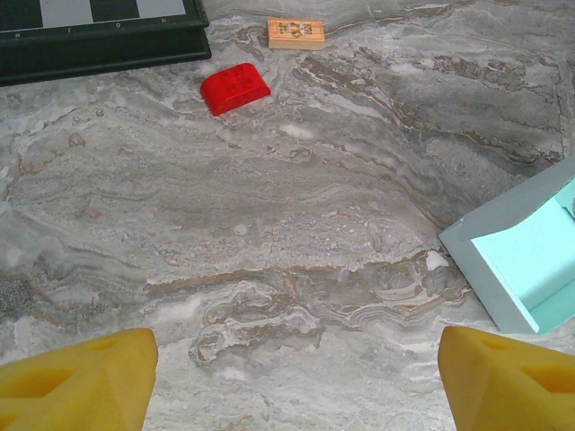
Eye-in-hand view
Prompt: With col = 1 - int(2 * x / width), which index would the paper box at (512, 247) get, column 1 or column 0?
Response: column 0

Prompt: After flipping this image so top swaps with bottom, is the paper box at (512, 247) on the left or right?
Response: right

